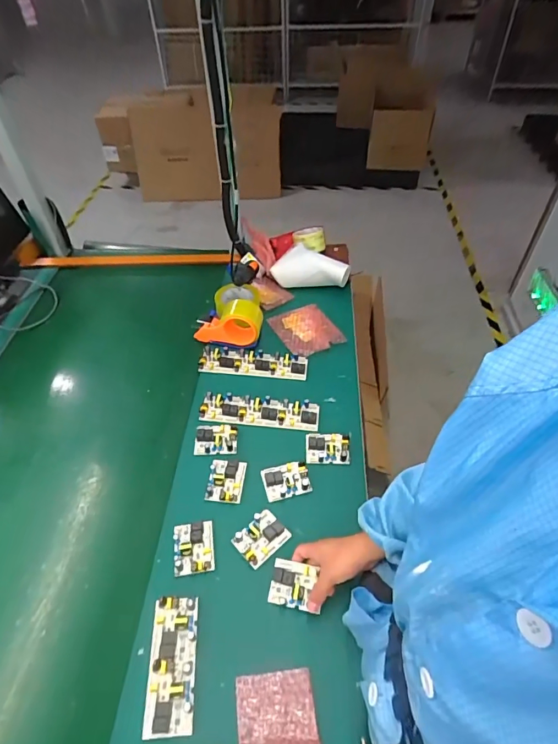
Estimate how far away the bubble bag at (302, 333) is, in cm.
104.0
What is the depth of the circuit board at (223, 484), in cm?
77.5
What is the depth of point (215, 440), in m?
0.82
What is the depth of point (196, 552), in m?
0.69
